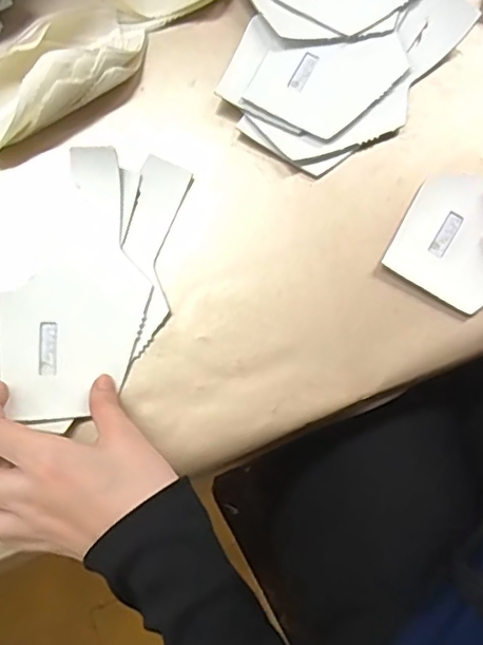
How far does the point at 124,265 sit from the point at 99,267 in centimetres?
1.7

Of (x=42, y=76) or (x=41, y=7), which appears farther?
(x=41, y=7)

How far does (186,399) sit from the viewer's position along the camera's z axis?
394 mm

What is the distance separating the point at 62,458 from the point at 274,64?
0.30 m

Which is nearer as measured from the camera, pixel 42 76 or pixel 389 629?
pixel 42 76

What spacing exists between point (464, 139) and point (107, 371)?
29.6cm

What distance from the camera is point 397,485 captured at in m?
0.45

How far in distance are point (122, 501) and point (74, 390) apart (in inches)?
3.86

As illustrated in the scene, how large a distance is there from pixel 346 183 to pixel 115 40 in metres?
0.20

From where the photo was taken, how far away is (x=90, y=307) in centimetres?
39.3

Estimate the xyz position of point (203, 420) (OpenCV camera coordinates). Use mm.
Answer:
(-25, 62, 391)

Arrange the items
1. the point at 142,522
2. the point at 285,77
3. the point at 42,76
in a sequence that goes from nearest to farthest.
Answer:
the point at 142,522, the point at 42,76, the point at 285,77

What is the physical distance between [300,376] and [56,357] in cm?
15.7

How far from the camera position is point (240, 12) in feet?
1.42

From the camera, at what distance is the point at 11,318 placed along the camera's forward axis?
1.266 feet

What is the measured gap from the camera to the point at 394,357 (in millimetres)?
397

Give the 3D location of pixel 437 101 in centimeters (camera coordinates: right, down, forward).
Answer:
(14.2, -16.0, 42.4)

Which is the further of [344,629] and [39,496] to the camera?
[344,629]

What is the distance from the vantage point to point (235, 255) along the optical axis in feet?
1.33

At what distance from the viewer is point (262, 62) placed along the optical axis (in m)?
0.42

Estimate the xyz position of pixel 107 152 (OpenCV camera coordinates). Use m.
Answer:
(-0.092, -0.116, 0.398)

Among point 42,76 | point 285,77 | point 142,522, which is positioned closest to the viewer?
point 142,522

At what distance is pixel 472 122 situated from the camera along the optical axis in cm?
42.4
